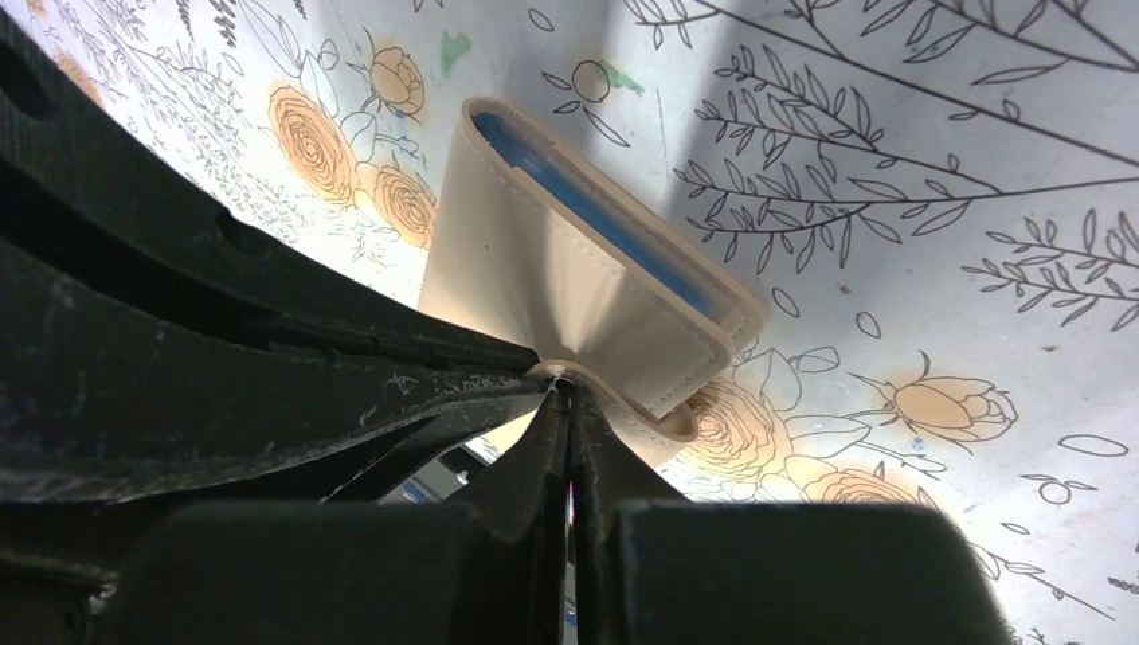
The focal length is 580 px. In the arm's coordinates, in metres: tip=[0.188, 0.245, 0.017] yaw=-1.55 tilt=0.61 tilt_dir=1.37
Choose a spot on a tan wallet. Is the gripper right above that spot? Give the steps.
Tan wallet: pixel (587, 288)
Spot straight below the gripper: (607, 360)
Error right in the image ≈ 0.004 m
Error up in the image ≈ 0.038 m
Image right, in the arm's axes = (cos(yaw), sin(yaw)) = (cos(-1.55), sin(-1.55)) = (0.021, -1.000)
Image up, in the arm's axes = (-sin(yaw), cos(yaw)) = (1.000, 0.021)
Move = error right · image right + error up · image up = 0.004 · (0.021, -1.000) + 0.038 · (1.000, 0.021) = (0.038, -0.003) m
Target = tip + move = (0.188, 0.245) + (0.038, -0.003) = (0.226, 0.242) m
Length of the move = √(0.038² + (-0.003)²) = 0.038 m
Lined up (within 0.02 m)? 0.038 ≥ 0.02, so no
